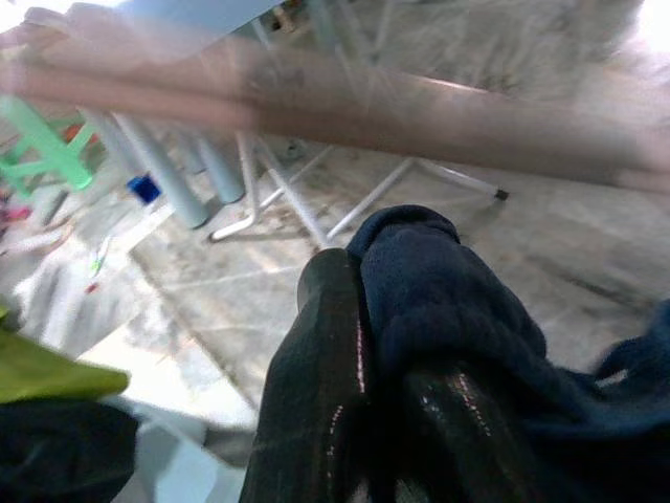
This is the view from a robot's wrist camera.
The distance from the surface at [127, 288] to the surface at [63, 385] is 0.867m.
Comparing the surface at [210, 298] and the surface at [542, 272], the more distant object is the surface at [210, 298].
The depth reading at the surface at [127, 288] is 1.144m.
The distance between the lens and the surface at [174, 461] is 0.536m.
